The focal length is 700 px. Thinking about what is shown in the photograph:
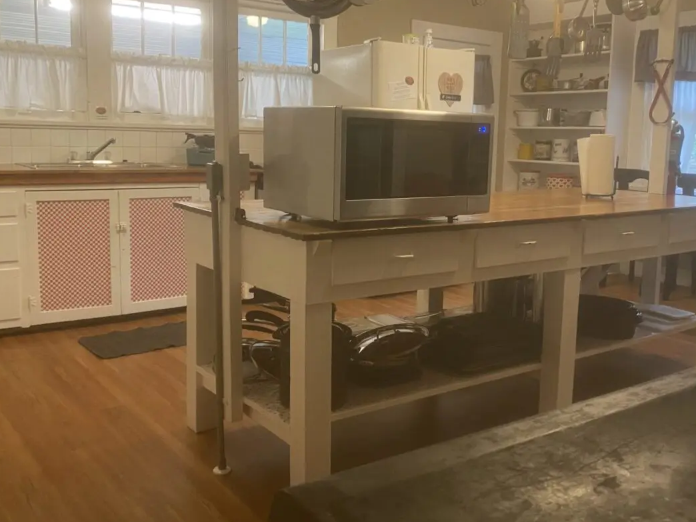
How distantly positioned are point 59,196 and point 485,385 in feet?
7.93

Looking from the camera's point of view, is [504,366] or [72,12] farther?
[72,12]

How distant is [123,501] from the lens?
85.8 inches

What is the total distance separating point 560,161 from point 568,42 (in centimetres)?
286

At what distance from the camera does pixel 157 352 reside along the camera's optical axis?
3.57 m

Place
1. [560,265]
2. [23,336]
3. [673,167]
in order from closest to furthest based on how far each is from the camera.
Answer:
1. [560,265]
2. [23,336]
3. [673,167]

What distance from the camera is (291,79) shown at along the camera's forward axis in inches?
204

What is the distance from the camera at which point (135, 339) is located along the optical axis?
3764 millimetres

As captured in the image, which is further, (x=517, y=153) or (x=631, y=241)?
(x=517, y=153)

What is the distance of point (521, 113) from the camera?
6152 millimetres

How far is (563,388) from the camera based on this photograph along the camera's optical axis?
2.56 meters

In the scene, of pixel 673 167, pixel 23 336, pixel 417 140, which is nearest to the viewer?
pixel 417 140

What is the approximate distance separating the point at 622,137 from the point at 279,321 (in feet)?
13.4

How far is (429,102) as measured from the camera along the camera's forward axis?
3975 mm

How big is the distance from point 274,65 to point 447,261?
11.2 feet

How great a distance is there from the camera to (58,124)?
170 inches

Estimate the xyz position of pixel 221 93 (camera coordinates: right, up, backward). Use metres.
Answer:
(-0.38, 0.51, -2.15)

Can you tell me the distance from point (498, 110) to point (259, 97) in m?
2.32

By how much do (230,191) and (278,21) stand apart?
10.9 feet

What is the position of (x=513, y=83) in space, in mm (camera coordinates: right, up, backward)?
(1499, 1610, -6260)

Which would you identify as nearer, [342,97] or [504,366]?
[504,366]

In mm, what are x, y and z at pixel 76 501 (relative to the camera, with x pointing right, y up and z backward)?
(-806, -713, -2185)

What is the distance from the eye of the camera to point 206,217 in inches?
92.8
